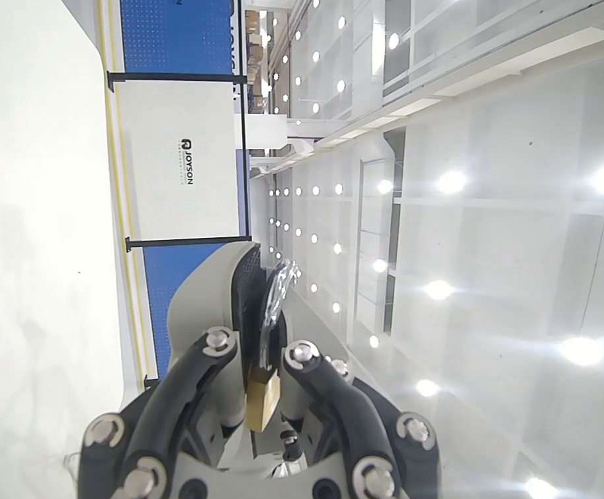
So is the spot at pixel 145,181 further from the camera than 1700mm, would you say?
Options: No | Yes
Yes
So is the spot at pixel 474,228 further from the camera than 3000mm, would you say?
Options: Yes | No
Yes
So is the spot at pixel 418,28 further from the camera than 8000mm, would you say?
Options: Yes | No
No
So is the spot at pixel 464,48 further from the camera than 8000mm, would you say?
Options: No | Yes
No
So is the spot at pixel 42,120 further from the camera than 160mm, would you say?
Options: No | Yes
Yes
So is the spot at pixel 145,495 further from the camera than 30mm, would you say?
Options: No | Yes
Yes
